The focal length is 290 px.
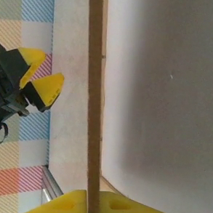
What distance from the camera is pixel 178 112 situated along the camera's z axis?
321mm

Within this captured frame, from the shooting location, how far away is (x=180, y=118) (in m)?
0.318

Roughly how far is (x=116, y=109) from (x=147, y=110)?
0.269 ft

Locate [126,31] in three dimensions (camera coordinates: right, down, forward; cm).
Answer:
(2.8, -10.8, 41.4)

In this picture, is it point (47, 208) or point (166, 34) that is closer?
point (47, 208)

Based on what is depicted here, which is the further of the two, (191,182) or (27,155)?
(27,155)

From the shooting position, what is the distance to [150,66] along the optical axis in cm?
36.4

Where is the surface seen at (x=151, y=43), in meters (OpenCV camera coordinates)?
(0.056, -0.079, 0.361)

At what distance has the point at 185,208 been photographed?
1.037 ft

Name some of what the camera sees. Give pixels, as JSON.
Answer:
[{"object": "board", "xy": [96, 70]}]

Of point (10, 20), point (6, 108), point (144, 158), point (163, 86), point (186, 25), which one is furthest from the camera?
point (10, 20)

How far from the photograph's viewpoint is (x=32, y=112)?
83.7 centimetres

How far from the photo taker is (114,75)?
0.451 m

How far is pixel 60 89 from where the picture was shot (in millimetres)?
522

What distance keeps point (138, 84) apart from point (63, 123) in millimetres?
341

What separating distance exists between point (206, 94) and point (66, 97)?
427 millimetres

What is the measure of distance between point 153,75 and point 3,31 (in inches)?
21.07

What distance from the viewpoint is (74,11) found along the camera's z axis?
0.596m
